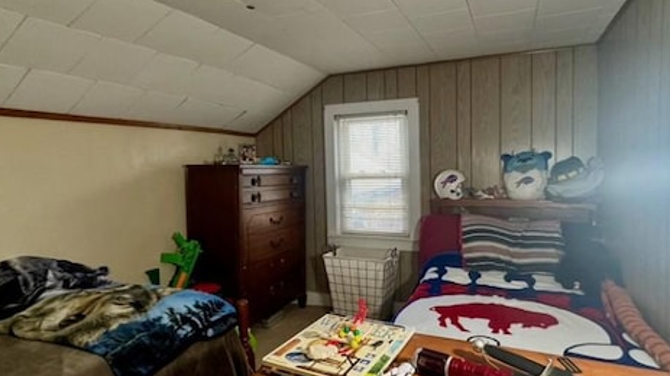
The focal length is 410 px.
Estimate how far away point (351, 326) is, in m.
1.08
